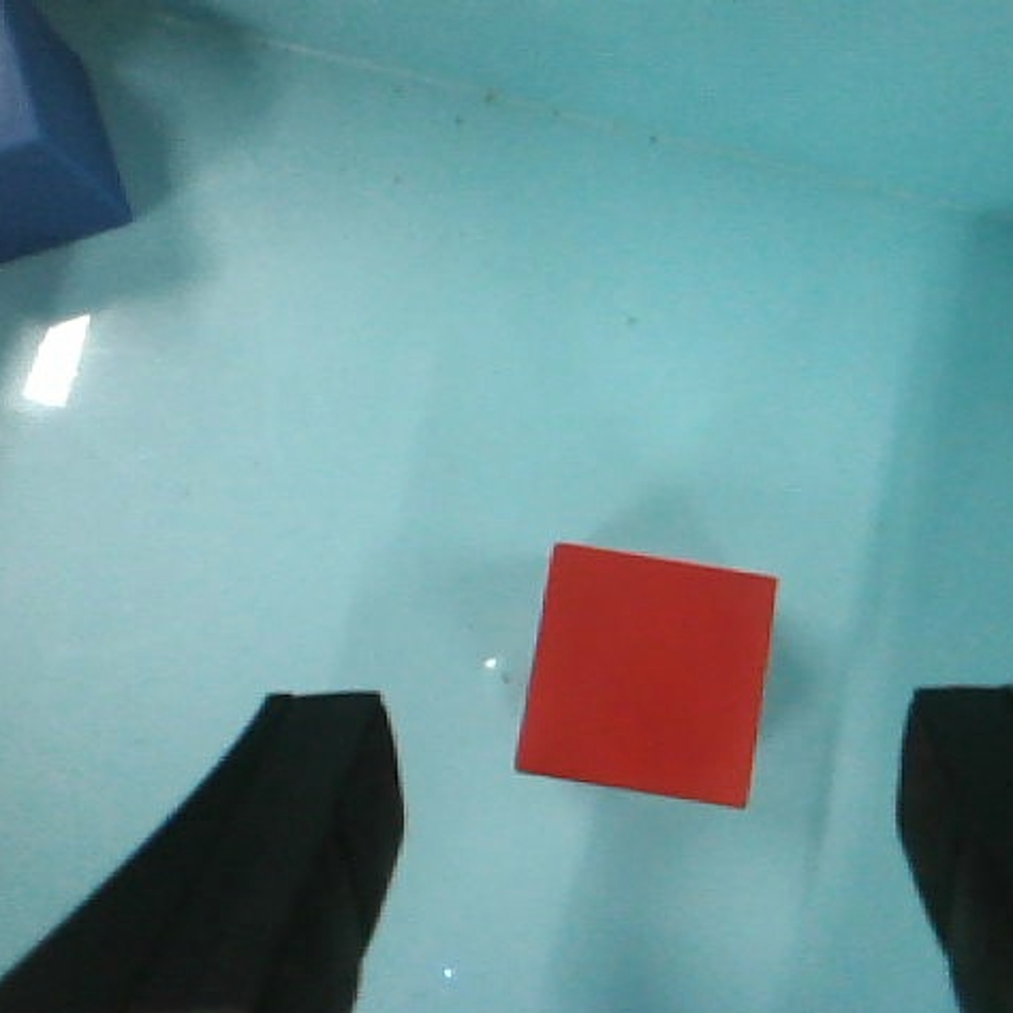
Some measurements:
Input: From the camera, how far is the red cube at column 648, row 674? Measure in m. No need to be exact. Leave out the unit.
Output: 0.16
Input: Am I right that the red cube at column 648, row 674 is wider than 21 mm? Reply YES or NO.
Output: YES
